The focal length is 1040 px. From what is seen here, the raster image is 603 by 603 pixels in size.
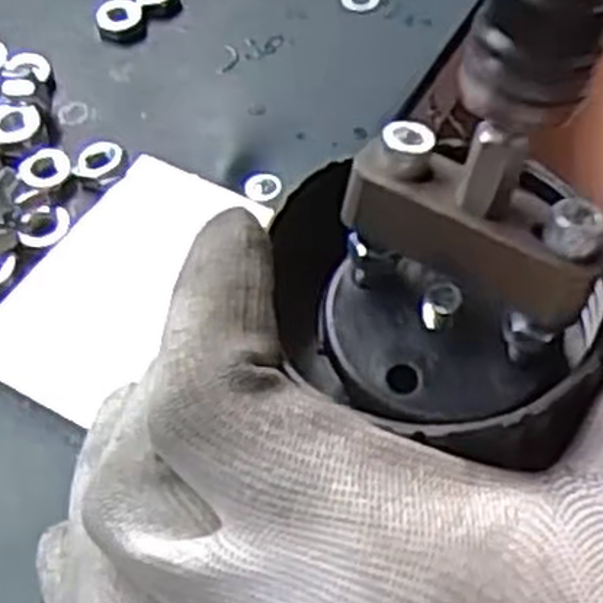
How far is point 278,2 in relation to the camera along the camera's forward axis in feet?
1.06

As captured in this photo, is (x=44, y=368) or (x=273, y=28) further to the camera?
(x=273, y=28)

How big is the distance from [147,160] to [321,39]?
0.07m

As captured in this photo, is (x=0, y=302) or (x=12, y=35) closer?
(x=0, y=302)

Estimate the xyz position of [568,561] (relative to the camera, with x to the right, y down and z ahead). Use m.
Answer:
(0.041, 0.039, 0.161)

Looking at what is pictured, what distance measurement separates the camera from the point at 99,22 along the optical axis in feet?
1.03

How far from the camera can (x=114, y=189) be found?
0.28 metres

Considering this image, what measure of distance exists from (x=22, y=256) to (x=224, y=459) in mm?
124

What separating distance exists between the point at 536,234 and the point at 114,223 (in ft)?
0.43

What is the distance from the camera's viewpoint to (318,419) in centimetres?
16.1

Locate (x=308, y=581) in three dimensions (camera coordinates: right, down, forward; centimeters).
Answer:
(0.1, 4.1, 15.7)

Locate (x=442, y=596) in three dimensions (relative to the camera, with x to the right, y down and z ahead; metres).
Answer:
(0.020, 0.042, 0.152)

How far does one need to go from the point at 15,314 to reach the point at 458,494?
0.13m

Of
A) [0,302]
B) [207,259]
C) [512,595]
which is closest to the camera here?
[512,595]

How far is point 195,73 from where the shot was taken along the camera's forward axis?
0.31 meters

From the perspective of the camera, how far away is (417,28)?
1.035 feet

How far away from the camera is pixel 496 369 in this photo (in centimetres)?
18.6

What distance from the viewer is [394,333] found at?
0.627 feet

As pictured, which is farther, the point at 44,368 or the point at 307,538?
the point at 44,368

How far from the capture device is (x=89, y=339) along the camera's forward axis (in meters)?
0.25

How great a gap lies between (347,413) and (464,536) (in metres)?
0.03

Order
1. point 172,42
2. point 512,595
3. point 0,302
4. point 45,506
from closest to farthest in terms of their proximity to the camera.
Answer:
1. point 512,595
2. point 45,506
3. point 0,302
4. point 172,42

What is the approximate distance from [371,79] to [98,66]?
0.268ft
